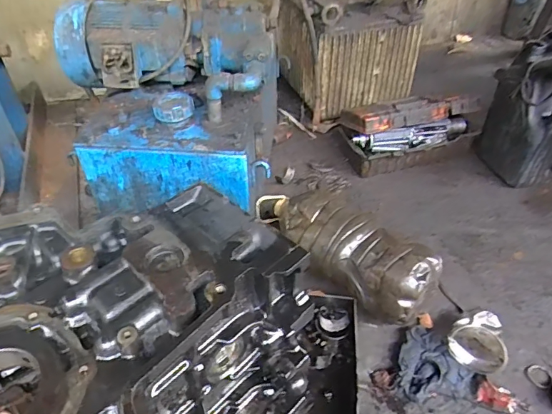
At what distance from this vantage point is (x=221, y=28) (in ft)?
3.057

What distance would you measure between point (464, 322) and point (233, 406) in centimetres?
58.0

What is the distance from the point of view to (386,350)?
0.873m

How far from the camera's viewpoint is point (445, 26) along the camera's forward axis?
1986mm

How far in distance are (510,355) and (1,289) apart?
0.874m

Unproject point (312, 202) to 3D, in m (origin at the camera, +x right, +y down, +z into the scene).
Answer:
(0.078, -0.010, 0.946)

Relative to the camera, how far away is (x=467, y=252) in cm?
106.6

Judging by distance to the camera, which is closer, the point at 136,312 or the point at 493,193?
the point at 136,312

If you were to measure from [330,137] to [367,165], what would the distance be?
25.5 cm

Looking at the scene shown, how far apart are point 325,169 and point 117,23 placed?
68.2 centimetres

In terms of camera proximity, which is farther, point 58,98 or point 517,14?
point 517,14

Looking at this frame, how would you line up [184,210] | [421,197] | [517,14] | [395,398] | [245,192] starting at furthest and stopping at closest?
[517,14], [421,197], [245,192], [395,398], [184,210]

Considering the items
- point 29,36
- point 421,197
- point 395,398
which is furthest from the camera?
point 29,36

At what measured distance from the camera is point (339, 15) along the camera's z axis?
4.019ft

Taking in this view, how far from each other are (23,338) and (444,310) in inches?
31.62

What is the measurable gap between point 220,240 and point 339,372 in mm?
511

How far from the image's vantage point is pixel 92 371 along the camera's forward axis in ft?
1.118

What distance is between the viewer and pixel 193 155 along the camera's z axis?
2.855 ft

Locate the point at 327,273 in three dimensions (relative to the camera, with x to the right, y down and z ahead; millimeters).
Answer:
(105, 137, 911)

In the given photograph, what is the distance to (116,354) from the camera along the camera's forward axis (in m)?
0.350

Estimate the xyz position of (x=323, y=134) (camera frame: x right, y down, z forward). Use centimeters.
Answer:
(16.0, -24.3, 148.0)

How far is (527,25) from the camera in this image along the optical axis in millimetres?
1941

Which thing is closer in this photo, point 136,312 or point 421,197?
point 136,312
